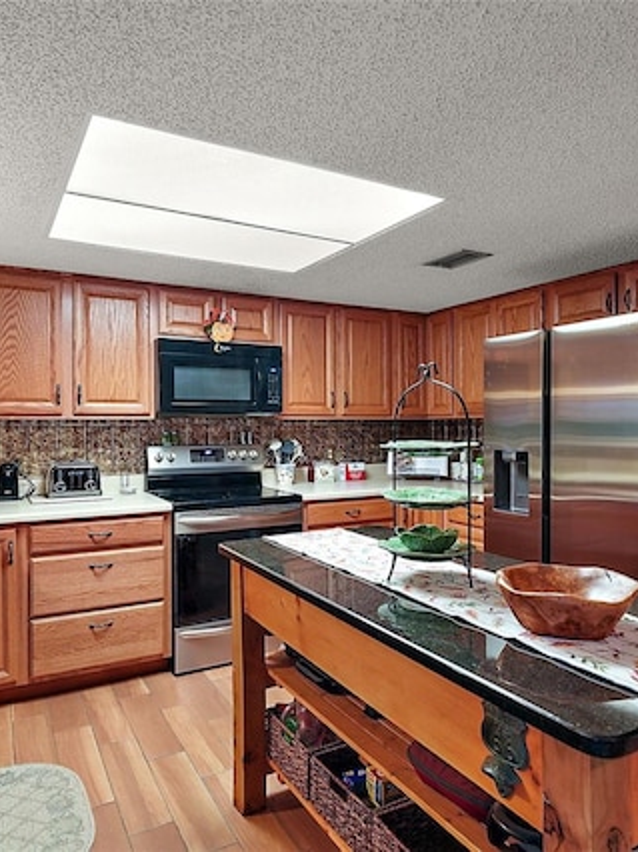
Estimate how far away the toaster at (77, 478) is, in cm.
338.1
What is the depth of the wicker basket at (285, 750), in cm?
199.1
